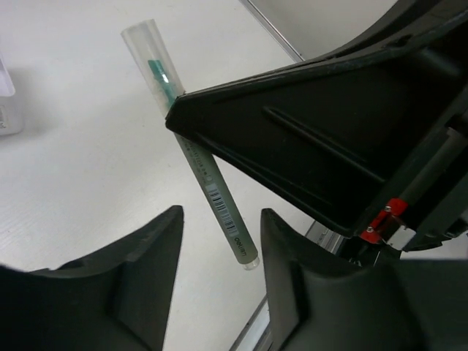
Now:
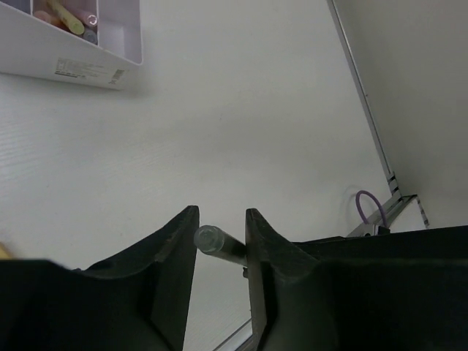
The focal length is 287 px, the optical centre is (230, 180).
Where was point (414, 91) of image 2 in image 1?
[343, 29]
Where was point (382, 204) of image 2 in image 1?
hidden
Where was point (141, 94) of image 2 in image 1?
[44, 129]
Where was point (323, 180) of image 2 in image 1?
hidden
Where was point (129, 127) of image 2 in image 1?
[40, 166]
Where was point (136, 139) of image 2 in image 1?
[53, 174]
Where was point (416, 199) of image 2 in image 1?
hidden
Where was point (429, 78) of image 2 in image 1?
[351, 10]
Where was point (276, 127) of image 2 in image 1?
hidden
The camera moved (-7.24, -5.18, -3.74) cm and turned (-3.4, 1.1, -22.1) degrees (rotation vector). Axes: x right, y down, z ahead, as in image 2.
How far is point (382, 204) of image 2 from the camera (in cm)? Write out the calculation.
Same point in image 1: hidden, so can't triangulate
Depth by eye ≈ 65.7 cm
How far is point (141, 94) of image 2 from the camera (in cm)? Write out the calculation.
Same point in image 1: (44, 129)
Lens distortion: small
Without the rotation = (44, 129) rotated by (3.4, -1.1, 22.1) degrees = (70, 41)
Shift in x = 70 − 141 = -71 px
Pixels from centre = 70 − 230 = -160 px
Depth = (focal length × move right − pixels from centre × move ahead) / shift = (287 × (-7.24) − (-160) × (-3.74)) / (-71) = (-2077.88 − 598.4) / (-71) = -2676.28 / (-71) = 37.7 cm
